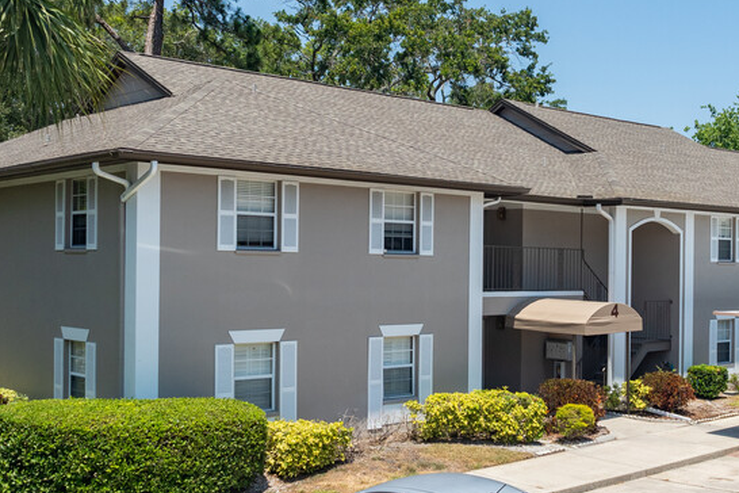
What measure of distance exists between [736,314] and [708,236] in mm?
7683

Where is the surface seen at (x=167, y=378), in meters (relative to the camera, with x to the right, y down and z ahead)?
(-3.55, 2.34, 16.78)

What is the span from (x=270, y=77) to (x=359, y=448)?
10.9 meters

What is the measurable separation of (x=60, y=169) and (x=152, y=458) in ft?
23.1

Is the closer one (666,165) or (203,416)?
(203,416)

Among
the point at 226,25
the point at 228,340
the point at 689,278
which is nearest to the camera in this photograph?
the point at 228,340

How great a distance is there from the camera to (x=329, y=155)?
1883 cm

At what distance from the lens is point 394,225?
20021 millimetres

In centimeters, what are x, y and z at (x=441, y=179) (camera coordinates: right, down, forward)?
(157, -144, 1971)

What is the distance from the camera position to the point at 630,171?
88.4 ft

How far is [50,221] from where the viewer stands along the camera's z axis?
20059mm

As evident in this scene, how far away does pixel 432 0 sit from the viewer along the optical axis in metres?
49.5

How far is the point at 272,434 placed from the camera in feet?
53.5

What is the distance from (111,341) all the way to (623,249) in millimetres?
13520

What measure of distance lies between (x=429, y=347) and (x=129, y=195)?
7390mm

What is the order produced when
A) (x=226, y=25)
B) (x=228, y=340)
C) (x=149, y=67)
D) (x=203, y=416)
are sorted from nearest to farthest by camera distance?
(x=203, y=416)
(x=228, y=340)
(x=149, y=67)
(x=226, y=25)

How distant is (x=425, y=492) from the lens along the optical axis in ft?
32.9

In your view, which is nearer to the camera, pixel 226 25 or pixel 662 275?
pixel 662 275

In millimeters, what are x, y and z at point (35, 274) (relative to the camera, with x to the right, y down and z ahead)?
(-7036, 599, 20479)

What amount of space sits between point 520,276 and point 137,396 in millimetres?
11688

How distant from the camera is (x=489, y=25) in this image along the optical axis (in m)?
50.3

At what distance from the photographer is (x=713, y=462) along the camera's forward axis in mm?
18532
